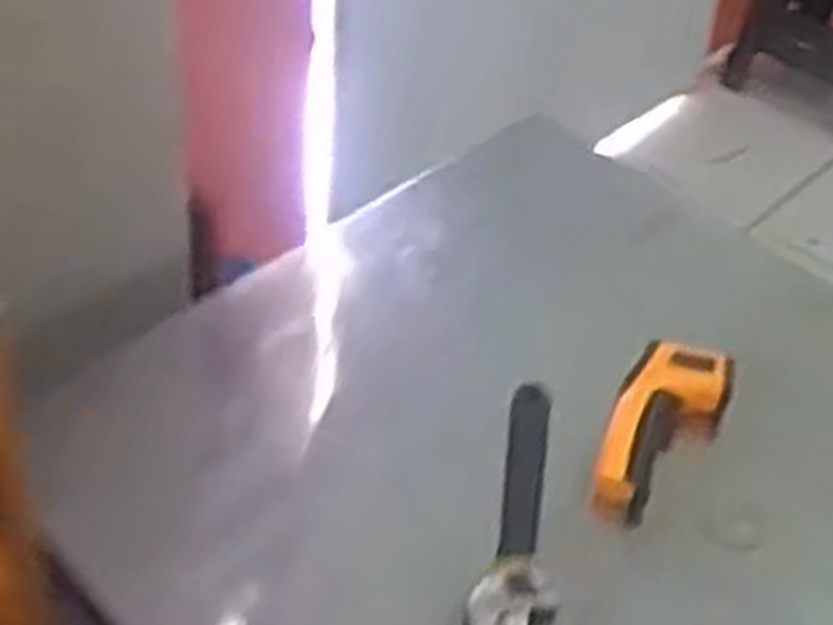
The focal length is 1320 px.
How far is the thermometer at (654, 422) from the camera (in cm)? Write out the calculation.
Edge pixels: (696, 347), (623, 525)
Real size ≈ 14.5 cm
Apparent size = √((696 - 623)² + (525 - 347)²) = 192 px
Depth = focal length × real size / apparent size = 1320 × 14.5 / 192 = 99.7 cm
